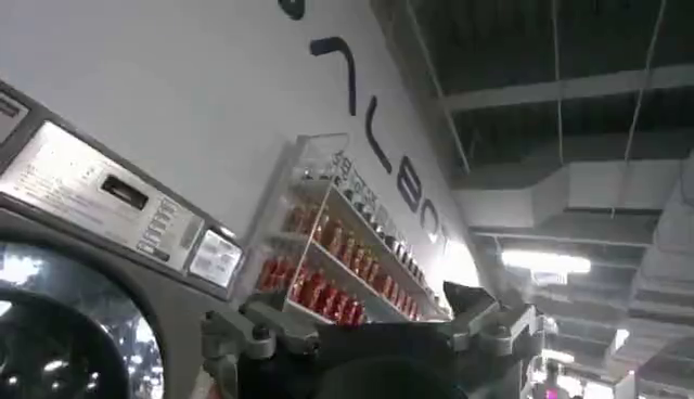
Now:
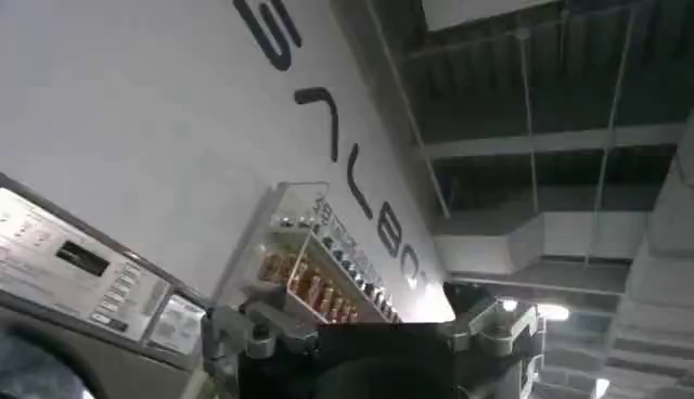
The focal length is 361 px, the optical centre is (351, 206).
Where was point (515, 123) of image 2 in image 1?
[542, 68]
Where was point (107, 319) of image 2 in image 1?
[151, 249]
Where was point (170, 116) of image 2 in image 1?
[188, 70]
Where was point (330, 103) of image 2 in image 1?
[346, 53]
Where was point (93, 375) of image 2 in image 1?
[144, 299]
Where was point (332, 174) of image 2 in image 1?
[350, 126]
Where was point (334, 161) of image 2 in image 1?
[352, 114]
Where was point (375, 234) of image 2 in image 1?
[395, 188]
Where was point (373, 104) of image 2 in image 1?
[391, 54]
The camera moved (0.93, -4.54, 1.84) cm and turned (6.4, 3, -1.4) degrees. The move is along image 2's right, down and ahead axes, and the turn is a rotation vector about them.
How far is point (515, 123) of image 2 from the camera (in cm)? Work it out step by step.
In image 1: (542, 68)
Lens distortion: small
Corrected for the turn = (542, 68) rotated by (-6.4, -3, 1.4) degrees = (515, 119)
Disparity in y = 119 - 123 = -4 px, too small to triangulate
Depth by eye: about 401.3 cm
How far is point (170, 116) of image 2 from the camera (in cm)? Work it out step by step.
In image 1: (188, 70)
Lens distortion: small
Corrected for the turn = (188, 70) rotated by (-6.4, -3, 1.4) degrees = (174, 108)
Disparity in y = 108 - 116 = -8 px, too small to triangulate
Depth by eye: about 159.8 cm
